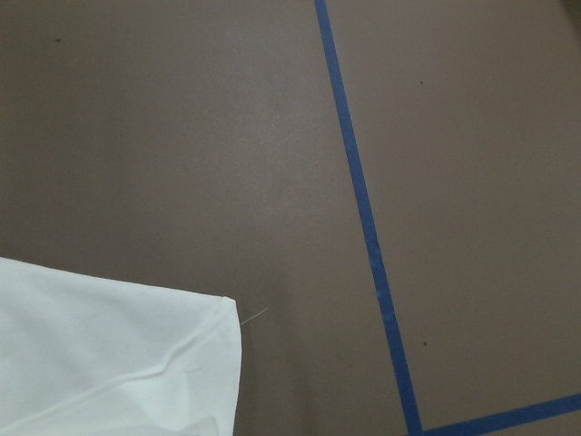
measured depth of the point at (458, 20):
390 millimetres
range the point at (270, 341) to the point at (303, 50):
236 millimetres
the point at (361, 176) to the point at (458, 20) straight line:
195 millimetres
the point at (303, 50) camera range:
353 millimetres
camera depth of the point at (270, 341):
274 millimetres
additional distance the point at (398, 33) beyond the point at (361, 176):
52 millimetres
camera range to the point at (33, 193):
281 millimetres
